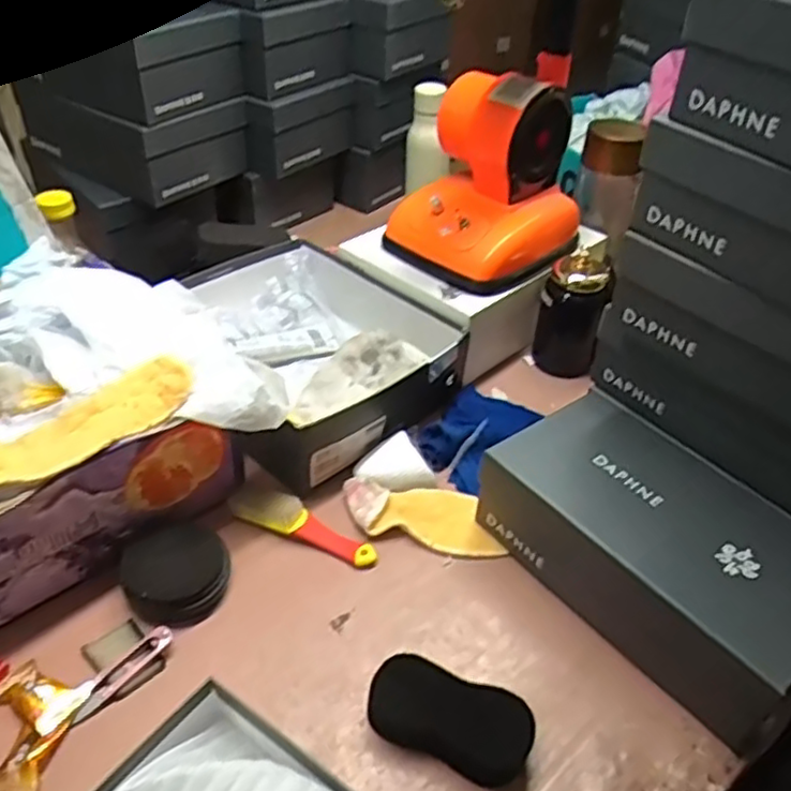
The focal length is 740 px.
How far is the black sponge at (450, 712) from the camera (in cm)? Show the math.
Edge pixels: (372, 678), (530, 753)
Actual size ~ 13.6 cm
Apparent size = sqrt((530 - 372)**2 + (753 - 678)**2) = 175 px
Depth = focal length * actual size / apparent size = 740 * 13.6 / 175 = 57.5 cm
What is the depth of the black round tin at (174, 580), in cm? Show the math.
Edge pixels: (118, 572), (230, 572)
Actual size ~ 10.1 cm
Apparent size = 230 - 118 = 112 px
Depth = focal length * actual size / apparent size = 740 * 10.1 / 112 = 66.7 cm
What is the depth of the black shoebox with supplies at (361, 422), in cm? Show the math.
Edge pixels: (236, 433), (465, 355)
Actual size ~ 28.5 cm
Apparent size = sqrt((465 - 236)**2 + (433 - 355)**2) = 242 px
Depth = focal length * actual size / apparent size = 740 * 28.5 / 242 = 87.1 cm
